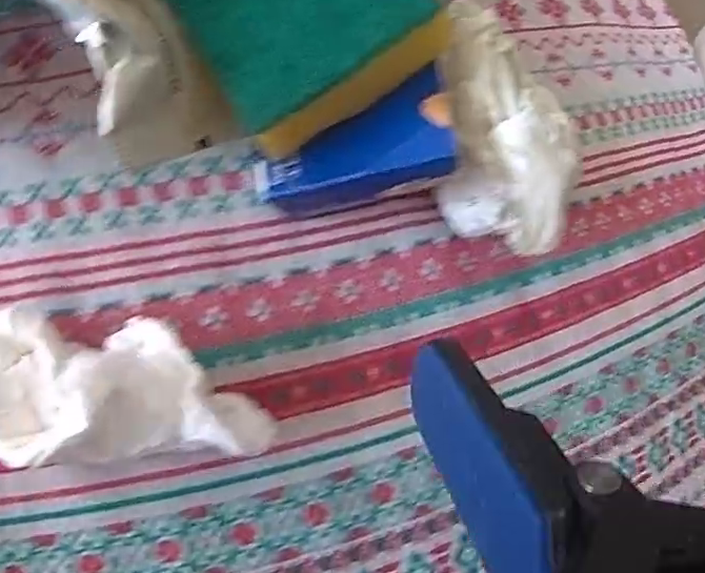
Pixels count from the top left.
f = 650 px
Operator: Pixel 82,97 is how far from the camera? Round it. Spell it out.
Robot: nineteen centimetres
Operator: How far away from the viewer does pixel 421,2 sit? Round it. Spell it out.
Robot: fifteen centimetres
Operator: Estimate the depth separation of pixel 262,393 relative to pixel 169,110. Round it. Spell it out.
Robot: three centimetres
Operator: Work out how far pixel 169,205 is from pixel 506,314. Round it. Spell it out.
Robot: twelve centimetres
